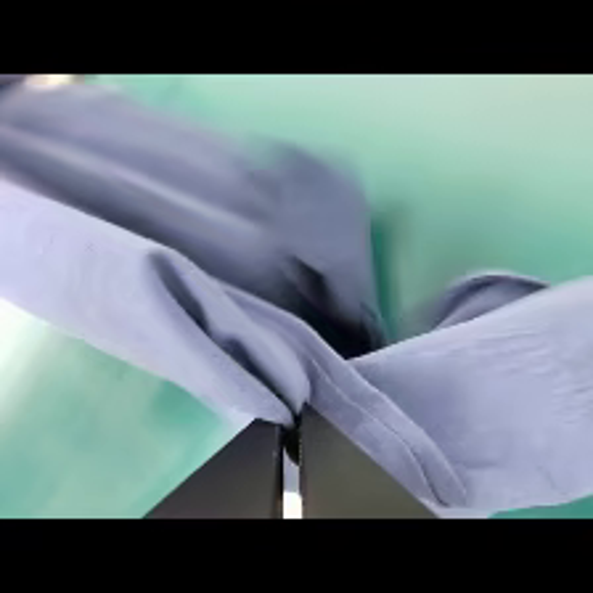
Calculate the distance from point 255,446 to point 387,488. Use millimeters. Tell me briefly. roughly 33 mm
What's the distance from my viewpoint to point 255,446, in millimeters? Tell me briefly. Approximately 137 mm.
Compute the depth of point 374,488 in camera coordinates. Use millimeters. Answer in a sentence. It's roughly 116 mm from the lens.
